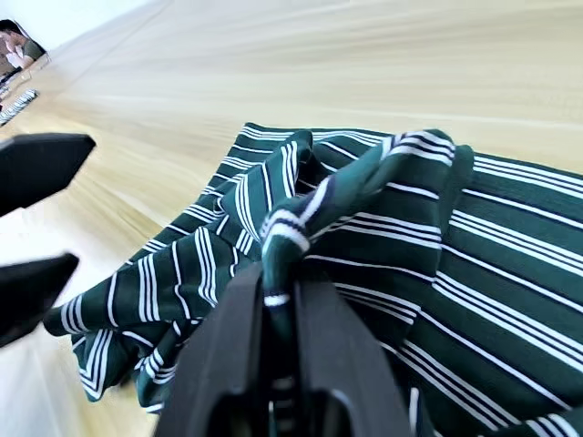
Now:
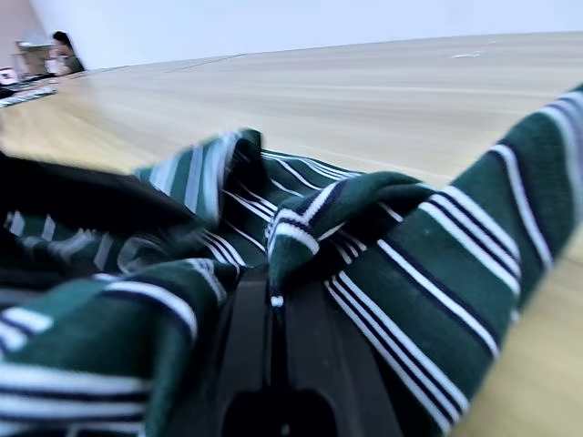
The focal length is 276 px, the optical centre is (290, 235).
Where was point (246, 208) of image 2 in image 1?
hidden
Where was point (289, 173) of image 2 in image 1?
[336, 156]
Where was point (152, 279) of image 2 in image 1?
on the gripper
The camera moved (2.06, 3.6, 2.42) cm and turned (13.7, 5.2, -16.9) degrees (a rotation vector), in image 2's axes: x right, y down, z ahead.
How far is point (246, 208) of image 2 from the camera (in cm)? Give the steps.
Match in image 1: hidden, so can't triangulate
Depth: about 14.3 cm
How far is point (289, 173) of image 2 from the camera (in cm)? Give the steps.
Match in image 1: (336, 156)
Lens distortion: small
With the camera's turn undone = (336, 156) rotated by (-13.7, -5.2, 16.9) degrees = (320, 236)
Disparity in y = 236 - 173 = 63 px
Pixels from centre = 236 - 235 = 1 px
Depth = (focal length * move down - pixels from centre * move ahead) / disparity = (276 * 3.6 - 1 * 2.42) / 63 = (993.6 - 2.42) / 63 = 991.18 / 63 = 15.7 cm
